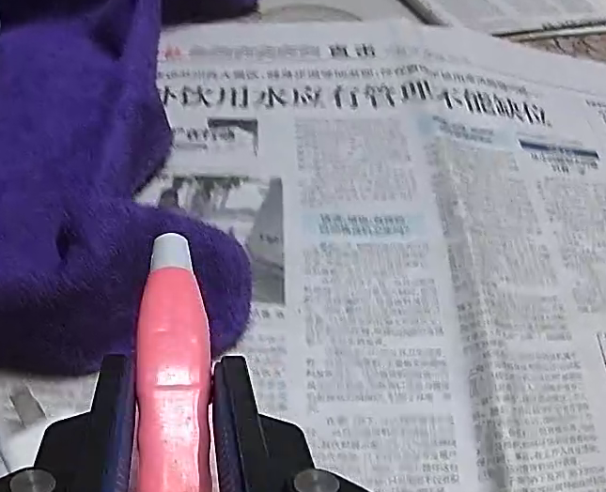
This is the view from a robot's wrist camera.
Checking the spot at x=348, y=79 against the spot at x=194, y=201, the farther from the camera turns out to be the spot at x=348, y=79.
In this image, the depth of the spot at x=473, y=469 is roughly seventeen centimetres.
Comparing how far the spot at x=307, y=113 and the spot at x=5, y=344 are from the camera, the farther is the spot at x=307, y=113.
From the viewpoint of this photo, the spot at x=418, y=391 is eighteen centimetres away.
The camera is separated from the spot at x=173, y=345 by twelve centimetres.
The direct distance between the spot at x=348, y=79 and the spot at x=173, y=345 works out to nineteen centimetres.
